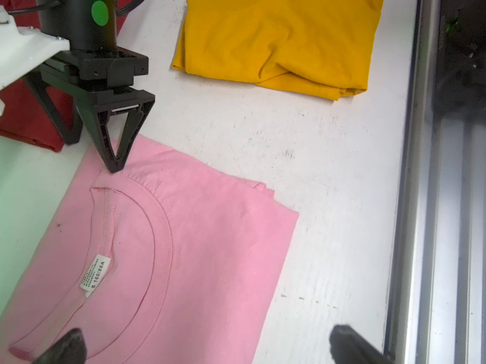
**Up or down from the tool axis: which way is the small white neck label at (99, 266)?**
down

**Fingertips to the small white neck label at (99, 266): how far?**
around 180 mm

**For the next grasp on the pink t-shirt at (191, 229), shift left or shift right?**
left

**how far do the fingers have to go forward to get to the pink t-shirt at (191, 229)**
around 147 mm

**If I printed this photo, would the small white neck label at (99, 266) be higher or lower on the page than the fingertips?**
higher

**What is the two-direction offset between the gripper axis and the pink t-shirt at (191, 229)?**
left by 19 mm and down by 53 mm

